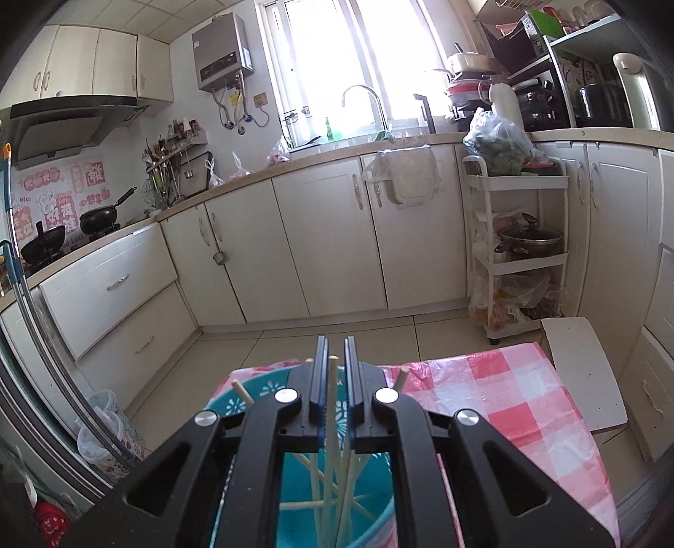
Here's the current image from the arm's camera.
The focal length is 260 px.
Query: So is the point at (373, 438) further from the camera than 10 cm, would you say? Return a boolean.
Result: false
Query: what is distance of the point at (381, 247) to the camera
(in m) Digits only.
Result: 1.032
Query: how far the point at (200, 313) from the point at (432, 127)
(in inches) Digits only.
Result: 65.6
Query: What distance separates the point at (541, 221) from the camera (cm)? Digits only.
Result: 79.9
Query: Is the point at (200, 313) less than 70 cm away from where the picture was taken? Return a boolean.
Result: false
